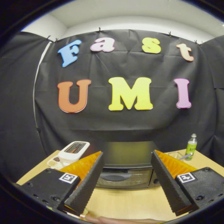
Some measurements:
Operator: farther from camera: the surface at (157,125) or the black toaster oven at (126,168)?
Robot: surface at (157,125)
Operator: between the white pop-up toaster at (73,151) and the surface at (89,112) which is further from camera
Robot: surface at (89,112)
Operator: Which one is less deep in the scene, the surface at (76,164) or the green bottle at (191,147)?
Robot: surface at (76,164)
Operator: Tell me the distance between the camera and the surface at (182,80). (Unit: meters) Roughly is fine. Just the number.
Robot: 0.73
